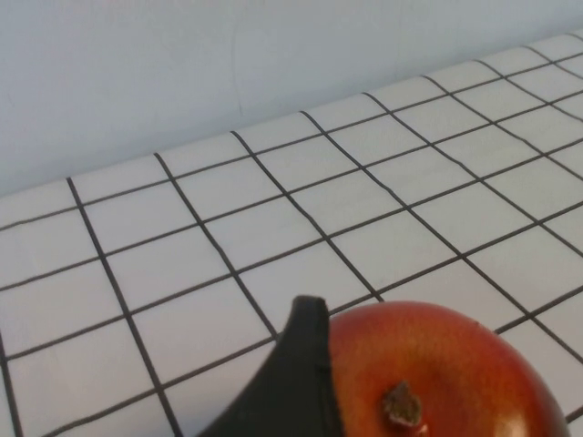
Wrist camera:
Q: Estimate the camera's range to the pale wall at column 183, row 74. Use m. Answer in a sentence.
A: The range from the camera to the pale wall at column 183, row 74 is 0.309 m.
Q: What is the distance between the camera and pixel column 315, row 221 (m)? Answer in a sentence.
A: Measured from the camera, pixel column 315, row 221 is 0.278 m away.
Q: depth from camera for pixel column 455, row 288
Use m. Answer in a sentence.
A: From where the picture was taken, pixel column 455, row 288 is about 0.241 m away.
Q: how far away is pixel column 450, row 29 from the camera in this shot
Use m. Answer in a sentence.
A: Along the camera's viewing axis, pixel column 450, row 29 is 0.393 m out.
Q: Which is nearest the camera out of pixel column 471, row 154 and pixel column 434, row 234? Answer in a sentence.
A: Out of pixel column 471, row 154 and pixel column 434, row 234, closest to the camera is pixel column 434, row 234.
Q: I need to know if pixel column 195, row 185 is closer than 0.21 m to the camera.
A: no
Q: Could you tell me how far apart pixel column 136, row 189 and the pale wall at column 183, row 74 really are (m)? Answer in a sentence.
A: As the crow flies, pixel column 136, row 189 to the pale wall at column 183, row 74 is 0.070 m.
